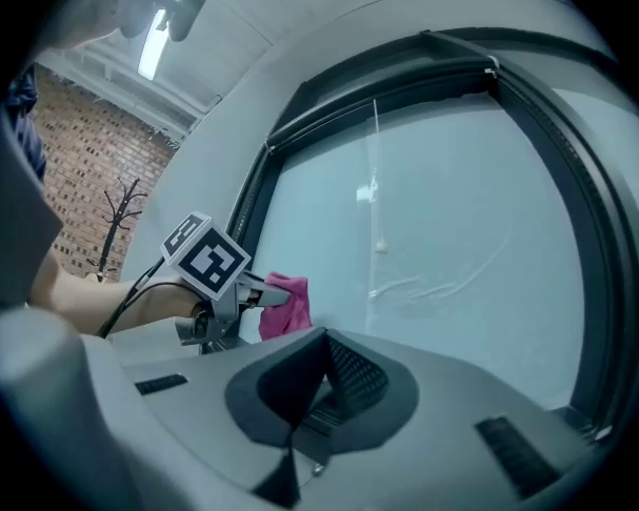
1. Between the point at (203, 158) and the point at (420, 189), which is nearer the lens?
The point at (420, 189).
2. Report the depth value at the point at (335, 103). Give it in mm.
Approximately 387 mm.
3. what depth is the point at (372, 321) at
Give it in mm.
Approximately 255 mm.
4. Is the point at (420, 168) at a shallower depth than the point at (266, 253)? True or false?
True.
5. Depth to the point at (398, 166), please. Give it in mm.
Approximately 306 mm.
